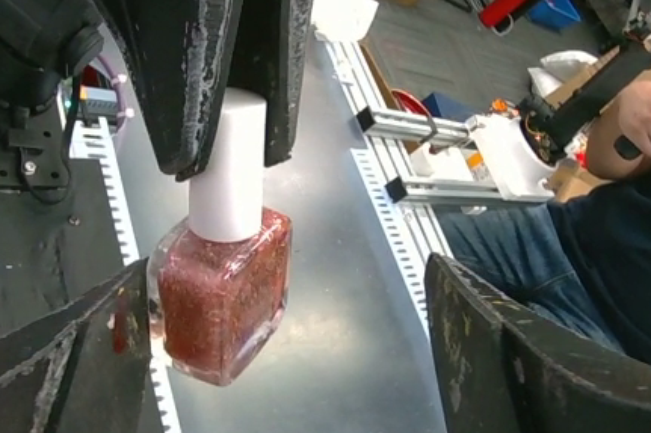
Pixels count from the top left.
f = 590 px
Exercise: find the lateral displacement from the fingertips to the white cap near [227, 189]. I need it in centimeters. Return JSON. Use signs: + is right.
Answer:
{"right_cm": -1.3}
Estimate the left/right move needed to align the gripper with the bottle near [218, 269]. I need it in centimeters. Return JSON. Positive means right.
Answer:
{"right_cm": -1.5}
